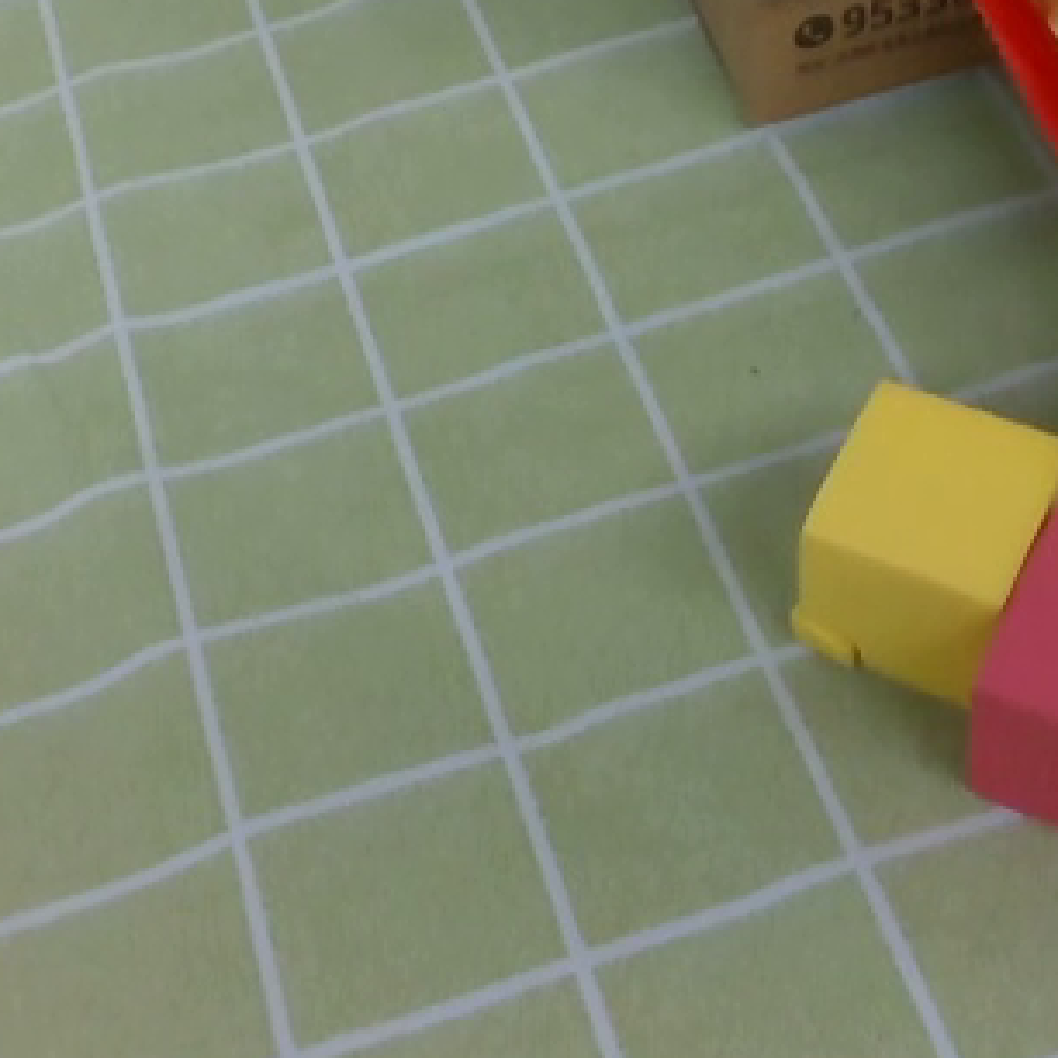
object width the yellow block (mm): 35
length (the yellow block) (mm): 49
